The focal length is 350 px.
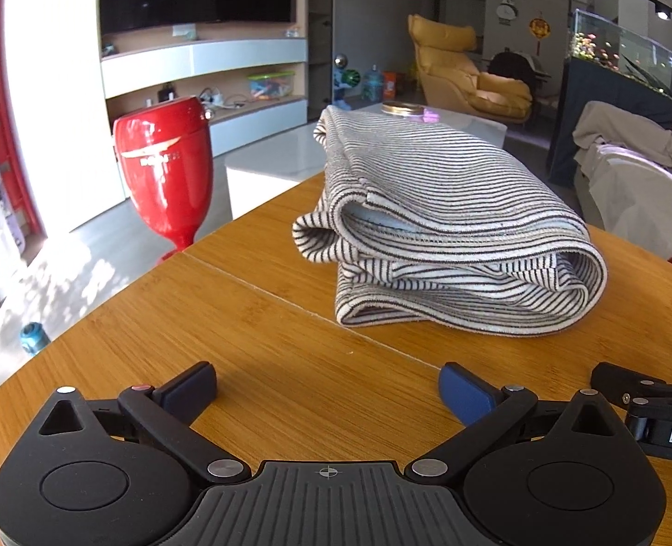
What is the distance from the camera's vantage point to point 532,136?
9.641 feet

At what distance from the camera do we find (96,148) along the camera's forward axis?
4.136 ft

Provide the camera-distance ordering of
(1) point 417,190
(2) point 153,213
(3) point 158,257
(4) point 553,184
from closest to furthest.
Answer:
(1) point 417,190 < (2) point 153,213 < (3) point 158,257 < (4) point 553,184

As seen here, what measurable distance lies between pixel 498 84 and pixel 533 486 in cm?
260.1

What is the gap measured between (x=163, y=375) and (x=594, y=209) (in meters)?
1.639

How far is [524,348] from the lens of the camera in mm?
167

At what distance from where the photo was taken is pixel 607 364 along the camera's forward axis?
0.433ft

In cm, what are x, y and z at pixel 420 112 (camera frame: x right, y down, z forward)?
(16.2, -30.8, 60.2)

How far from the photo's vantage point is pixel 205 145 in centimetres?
78.7

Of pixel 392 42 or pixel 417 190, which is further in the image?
pixel 392 42

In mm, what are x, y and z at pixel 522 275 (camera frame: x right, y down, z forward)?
(92, 0, 154)

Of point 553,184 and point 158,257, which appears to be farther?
point 553,184

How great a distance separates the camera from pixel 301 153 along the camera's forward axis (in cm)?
78.1

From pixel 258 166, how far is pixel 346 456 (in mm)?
685

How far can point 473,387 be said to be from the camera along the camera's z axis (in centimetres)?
10.7

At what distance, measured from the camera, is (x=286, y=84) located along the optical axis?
7.941ft

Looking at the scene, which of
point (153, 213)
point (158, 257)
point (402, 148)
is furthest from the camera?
point (158, 257)

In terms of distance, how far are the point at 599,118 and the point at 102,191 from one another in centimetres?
263.4

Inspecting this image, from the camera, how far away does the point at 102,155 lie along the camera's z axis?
1.306 metres

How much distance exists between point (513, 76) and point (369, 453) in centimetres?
362.7

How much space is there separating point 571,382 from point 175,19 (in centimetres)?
219.4

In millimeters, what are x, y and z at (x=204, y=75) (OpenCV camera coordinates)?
(-854, -1315, 1909)

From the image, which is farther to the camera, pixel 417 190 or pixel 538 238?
pixel 417 190
